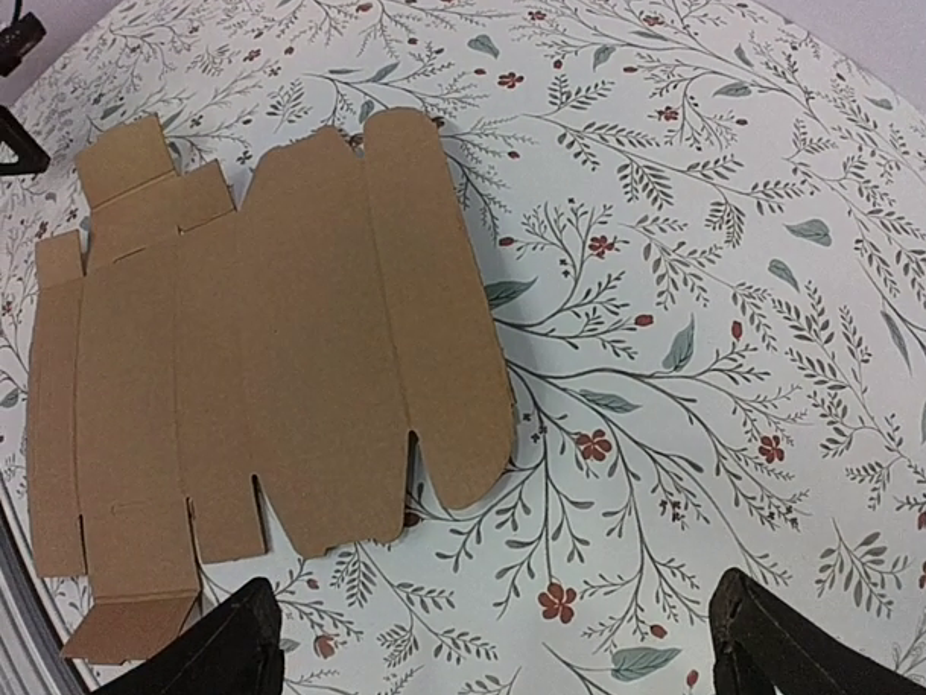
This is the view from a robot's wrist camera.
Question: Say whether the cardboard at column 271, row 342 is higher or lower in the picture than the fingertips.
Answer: Higher

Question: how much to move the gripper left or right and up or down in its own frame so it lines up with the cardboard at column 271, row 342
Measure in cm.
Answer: 12.2 cm left and 2.6 cm down

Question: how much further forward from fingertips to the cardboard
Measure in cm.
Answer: Approximately 18.6 cm

